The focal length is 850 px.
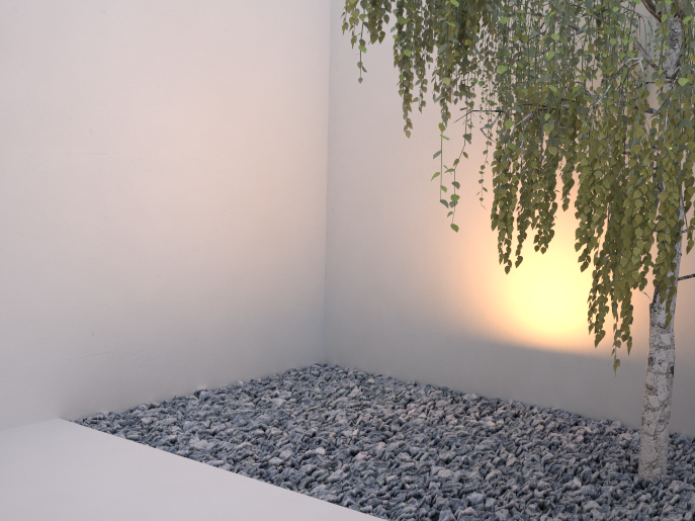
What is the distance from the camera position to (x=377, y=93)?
185 inches

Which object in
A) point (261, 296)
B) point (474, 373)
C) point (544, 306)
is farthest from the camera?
point (261, 296)

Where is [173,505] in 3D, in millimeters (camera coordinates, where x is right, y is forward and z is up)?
(-521, 3017, -798)

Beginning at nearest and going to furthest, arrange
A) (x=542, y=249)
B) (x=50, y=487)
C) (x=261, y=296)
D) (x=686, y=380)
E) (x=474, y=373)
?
1. (x=542, y=249)
2. (x=50, y=487)
3. (x=686, y=380)
4. (x=474, y=373)
5. (x=261, y=296)

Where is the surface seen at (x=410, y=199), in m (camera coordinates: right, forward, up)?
(0.33, 4.58, 0.32)

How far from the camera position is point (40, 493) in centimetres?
320

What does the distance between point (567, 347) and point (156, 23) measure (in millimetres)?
2399

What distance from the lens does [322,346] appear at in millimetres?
5112

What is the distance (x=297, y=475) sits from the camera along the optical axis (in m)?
3.32

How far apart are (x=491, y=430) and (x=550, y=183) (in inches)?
64.7

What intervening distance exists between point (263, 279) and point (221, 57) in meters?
1.15

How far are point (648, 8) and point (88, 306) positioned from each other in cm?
269

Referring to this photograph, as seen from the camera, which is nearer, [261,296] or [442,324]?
[442,324]

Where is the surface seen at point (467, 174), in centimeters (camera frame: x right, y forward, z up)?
(59, 430, 43)

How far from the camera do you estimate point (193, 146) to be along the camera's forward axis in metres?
4.41

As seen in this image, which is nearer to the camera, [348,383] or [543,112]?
[543,112]

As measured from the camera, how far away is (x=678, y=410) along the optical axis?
3.54 m

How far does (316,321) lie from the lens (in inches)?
199

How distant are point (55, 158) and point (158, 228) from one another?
1.80ft

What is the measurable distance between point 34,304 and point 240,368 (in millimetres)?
1101

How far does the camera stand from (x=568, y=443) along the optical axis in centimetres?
352

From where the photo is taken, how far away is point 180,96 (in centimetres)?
434

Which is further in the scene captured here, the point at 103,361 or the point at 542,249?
the point at 103,361
